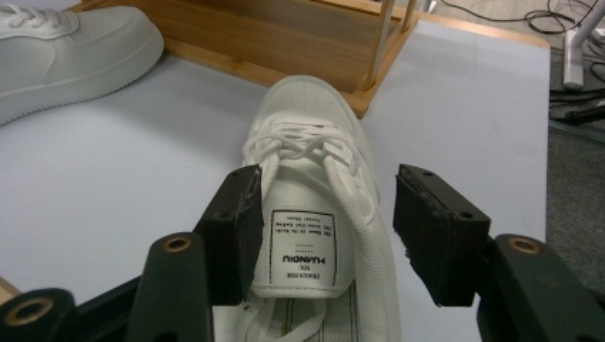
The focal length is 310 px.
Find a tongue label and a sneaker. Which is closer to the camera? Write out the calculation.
Tongue label: at (303, 230), depth ~ 16.8 cm
Sneaker: at (74, 54), depth ~ 30.8 cm
Compare the depths: 16.8 < 30.8
Closer to the camera: tongue label
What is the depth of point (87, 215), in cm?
25.4
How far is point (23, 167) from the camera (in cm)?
28.4
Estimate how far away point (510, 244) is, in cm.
6.6
